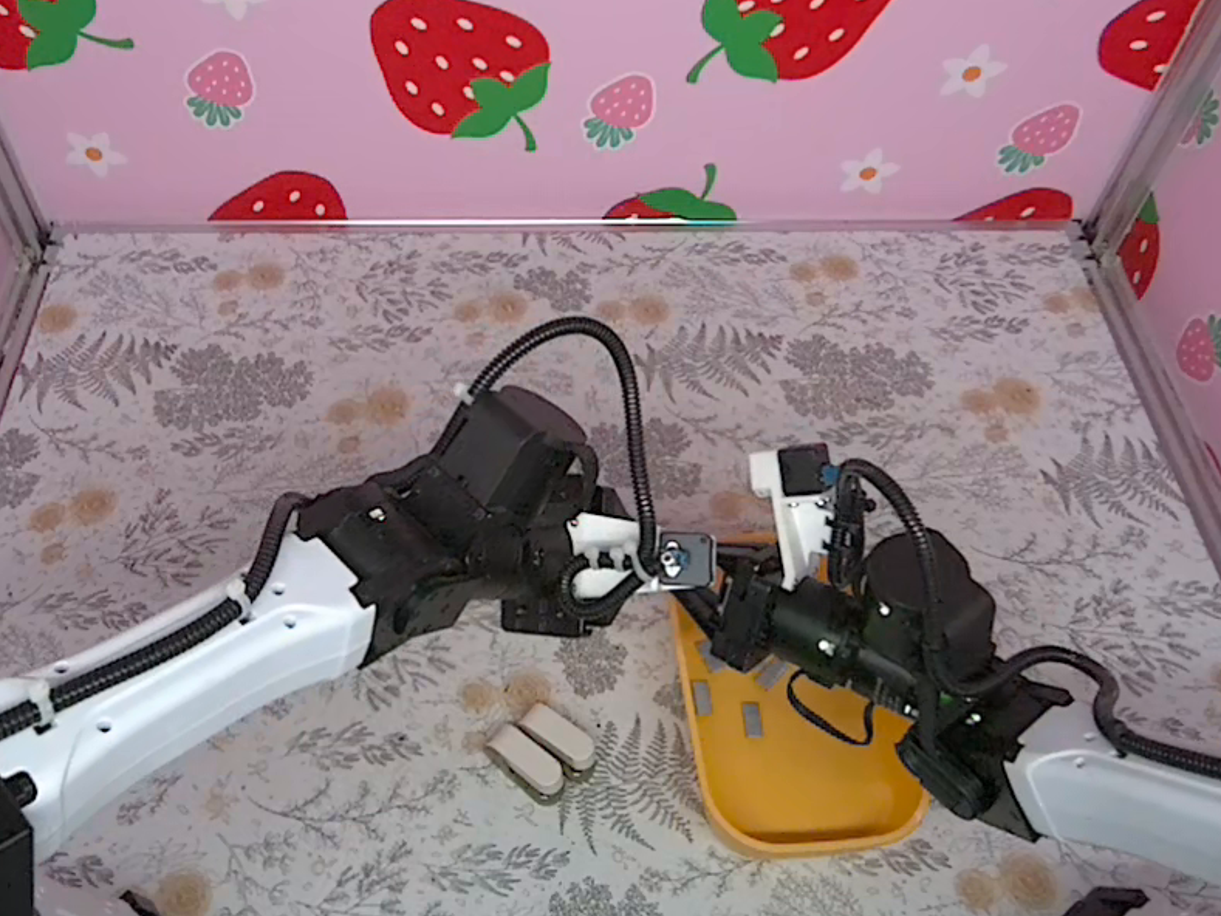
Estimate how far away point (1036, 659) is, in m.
0.677
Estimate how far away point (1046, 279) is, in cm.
120.1
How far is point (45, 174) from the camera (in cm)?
121.4
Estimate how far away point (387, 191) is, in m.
1.244
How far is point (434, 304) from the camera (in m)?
1.177
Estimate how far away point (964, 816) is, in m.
0.647
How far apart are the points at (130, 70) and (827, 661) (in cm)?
84.3
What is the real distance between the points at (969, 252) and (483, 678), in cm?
70.6
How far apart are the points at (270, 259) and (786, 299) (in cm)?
55.2
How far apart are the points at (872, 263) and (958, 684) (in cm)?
64.4
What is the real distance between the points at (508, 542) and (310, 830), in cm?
37.2
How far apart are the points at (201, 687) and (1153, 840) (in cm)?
46.8
